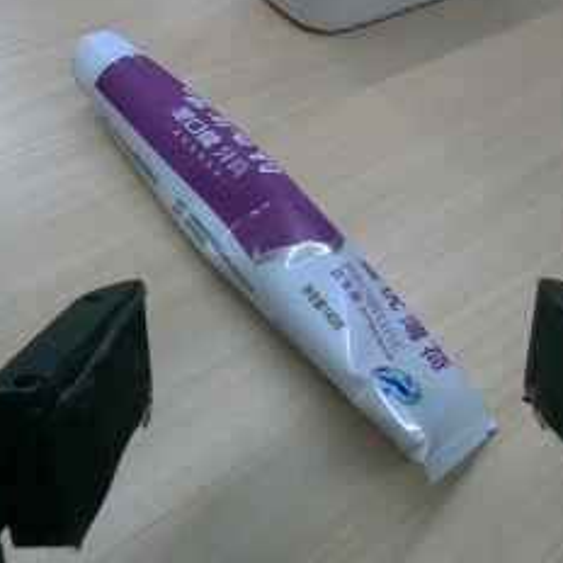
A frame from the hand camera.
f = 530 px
Prompt: Depth estimate for the toothpaste tube at (265, 236), please. In centimeters, please.
Response: 15.4

Prompt: Let me know whether the toothpaste tube at (265, 236) exceeds 6 centimeters in width. Answer yes or no.
Response: No

